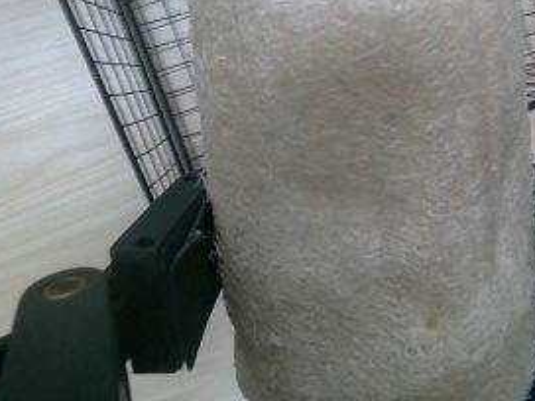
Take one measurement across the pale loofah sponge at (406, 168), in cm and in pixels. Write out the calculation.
Actual size ≈ 5.7 cm
Opposite edges: (207, 185), (529, 159)
Size in the image = √((529 - 207)² + (185 - 159)²) = 323 px
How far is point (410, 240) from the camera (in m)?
0.067
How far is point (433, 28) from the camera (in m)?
0.061
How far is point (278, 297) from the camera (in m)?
0.072
